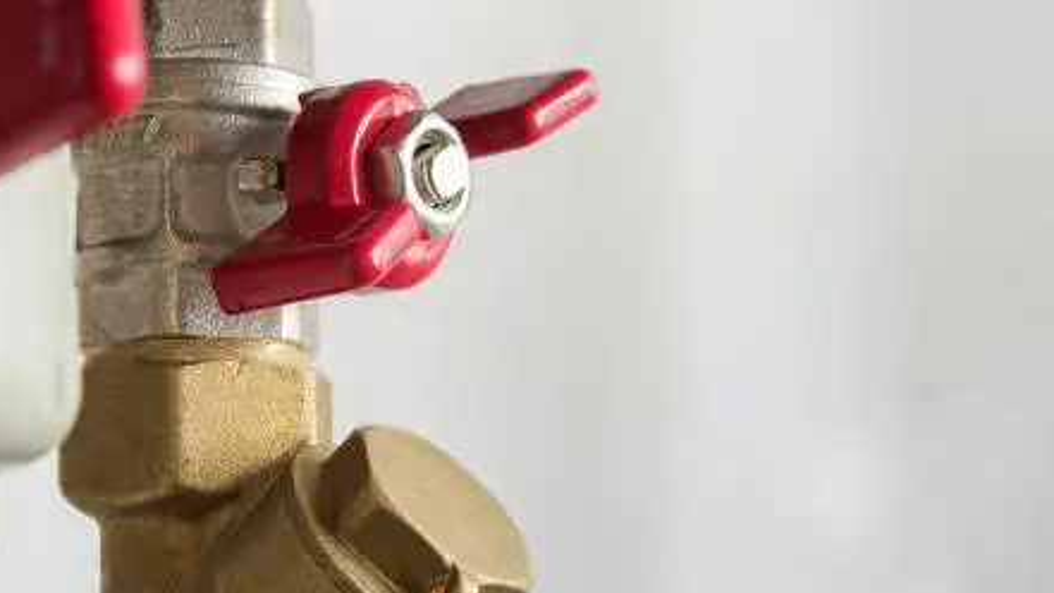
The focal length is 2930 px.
<question>distance from camera to the red painted metal lever located at (383,182)?
a) 29.1 cm b) 223.7 cm c) 57.4 cm d) 113.3 cm</question>
<answer>a</answer>
<question>I'd like the distance from the camera to the hexagonal strainer cap.
a) 14.6 cm b) 29.1 cm c) 7.4 cm d) 57.8 cm</question>
<answer>b</answer>
